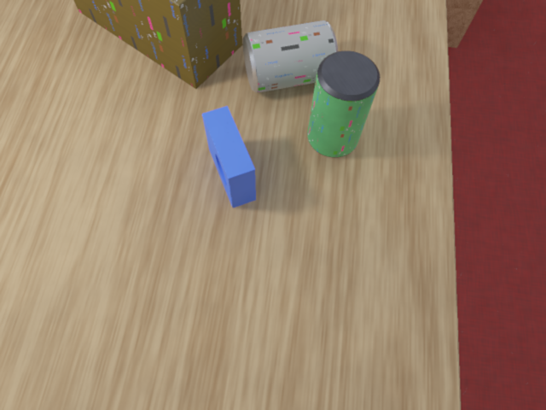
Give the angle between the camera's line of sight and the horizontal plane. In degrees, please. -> 66
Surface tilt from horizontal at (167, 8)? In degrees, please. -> 90
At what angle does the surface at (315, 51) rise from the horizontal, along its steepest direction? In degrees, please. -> 39
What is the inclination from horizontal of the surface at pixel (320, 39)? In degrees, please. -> 18
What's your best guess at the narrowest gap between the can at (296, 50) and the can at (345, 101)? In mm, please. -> 37
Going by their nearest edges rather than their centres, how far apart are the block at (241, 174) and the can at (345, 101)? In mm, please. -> 91
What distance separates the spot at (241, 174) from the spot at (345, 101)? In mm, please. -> 131
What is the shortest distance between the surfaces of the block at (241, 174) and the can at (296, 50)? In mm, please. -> 68
